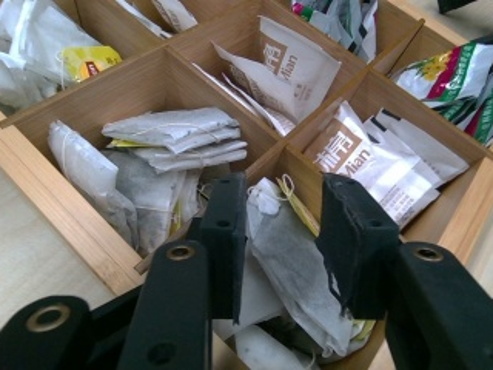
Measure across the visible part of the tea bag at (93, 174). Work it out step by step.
Real size: about 4.8 cm
Opposite edges: (50, 127), (136, 221)
Size in pixels = sqrt((136 - 50)^2 + (221 - 127)^2) = 127 px
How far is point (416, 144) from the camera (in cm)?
16.9
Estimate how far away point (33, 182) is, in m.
0.105
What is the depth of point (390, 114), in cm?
16.9
